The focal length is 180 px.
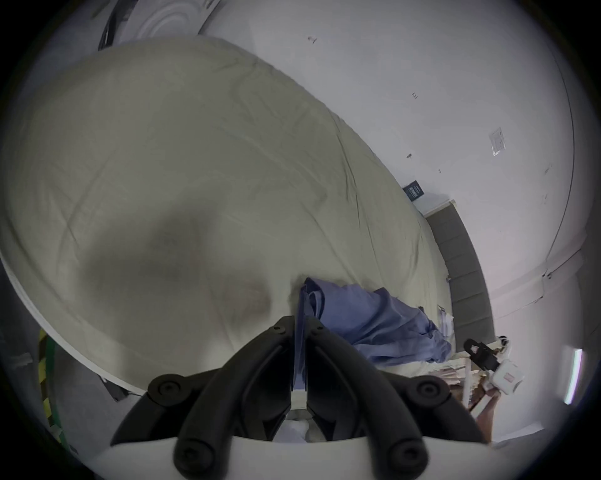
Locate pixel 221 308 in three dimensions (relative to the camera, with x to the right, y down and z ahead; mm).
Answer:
(-68, 58, 137)

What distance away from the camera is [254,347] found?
0.223 ft

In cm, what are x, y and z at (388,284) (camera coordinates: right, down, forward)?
(19.3, 9.6, 35.5)

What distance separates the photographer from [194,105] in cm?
18.0

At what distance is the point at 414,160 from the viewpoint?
1031 mm

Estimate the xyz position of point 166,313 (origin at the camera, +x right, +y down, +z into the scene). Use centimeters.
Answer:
(-10.3, 5.6, 10.4)

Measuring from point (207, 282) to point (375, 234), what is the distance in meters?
0.366

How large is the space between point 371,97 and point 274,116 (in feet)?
2.916

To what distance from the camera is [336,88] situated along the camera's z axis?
0.763 meters

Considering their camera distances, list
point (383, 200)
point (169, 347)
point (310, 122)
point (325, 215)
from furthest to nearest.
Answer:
1. point (383, 200)
2. point (310, 122)
3. point (325, 215)
4. point (169, 347)

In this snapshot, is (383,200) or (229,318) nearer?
(229,318)

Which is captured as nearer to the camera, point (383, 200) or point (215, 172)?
point (215, 172)

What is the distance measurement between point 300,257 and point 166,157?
19.5 cm

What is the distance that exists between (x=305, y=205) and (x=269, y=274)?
0.399 ft

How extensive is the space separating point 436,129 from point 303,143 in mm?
1139

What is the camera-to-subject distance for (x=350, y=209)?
34.7 cm

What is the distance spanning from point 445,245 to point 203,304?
148.0 cm

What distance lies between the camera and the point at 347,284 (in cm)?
26.1

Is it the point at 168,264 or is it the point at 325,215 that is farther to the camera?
the point at 325,215

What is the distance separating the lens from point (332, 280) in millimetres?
243

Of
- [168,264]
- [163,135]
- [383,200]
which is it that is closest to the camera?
[168,264]

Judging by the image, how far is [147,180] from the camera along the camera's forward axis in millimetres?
123

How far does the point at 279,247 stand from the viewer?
0.663 ft
